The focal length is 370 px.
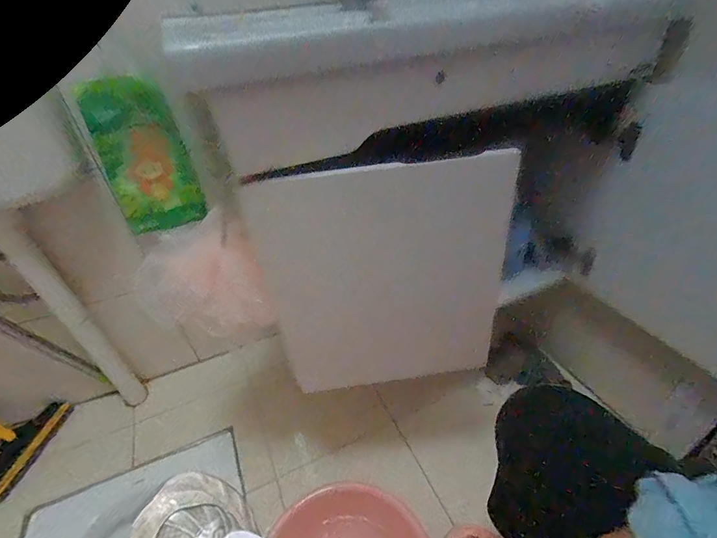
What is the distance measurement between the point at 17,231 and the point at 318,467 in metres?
0.76

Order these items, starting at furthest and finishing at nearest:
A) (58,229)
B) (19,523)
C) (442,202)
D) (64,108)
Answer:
(19,523) → (58,229) → (64,108) → (442,202)

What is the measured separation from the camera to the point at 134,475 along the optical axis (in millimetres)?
833

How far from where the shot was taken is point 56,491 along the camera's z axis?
33.59 inches

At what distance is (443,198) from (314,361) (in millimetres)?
353

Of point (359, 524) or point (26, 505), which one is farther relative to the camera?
point (26, 505)

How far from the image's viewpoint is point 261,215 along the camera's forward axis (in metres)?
0.57

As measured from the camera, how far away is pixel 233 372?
1.00m

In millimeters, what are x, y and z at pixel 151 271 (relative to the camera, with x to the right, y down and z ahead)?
(-467, 6, 851)

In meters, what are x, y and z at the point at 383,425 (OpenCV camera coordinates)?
(0.062, 0.375, 0.897)

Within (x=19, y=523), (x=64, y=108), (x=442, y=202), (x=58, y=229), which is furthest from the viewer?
(x=19, y=523)

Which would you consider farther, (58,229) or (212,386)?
(212,386)

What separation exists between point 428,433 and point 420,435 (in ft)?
0.06

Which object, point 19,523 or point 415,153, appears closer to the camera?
point 415,153

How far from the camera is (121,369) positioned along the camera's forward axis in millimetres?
918

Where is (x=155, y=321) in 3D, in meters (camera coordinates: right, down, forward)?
(-0.487, 0.125, 0.903)

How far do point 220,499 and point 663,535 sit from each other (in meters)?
0.34

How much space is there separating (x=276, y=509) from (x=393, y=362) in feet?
1.40

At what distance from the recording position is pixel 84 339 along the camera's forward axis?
84.1cm

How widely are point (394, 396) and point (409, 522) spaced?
0.29 meters

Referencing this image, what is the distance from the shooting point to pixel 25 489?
84.0 centimetres

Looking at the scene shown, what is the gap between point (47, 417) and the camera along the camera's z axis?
2.979 feet

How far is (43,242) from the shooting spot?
71.9 centimetres
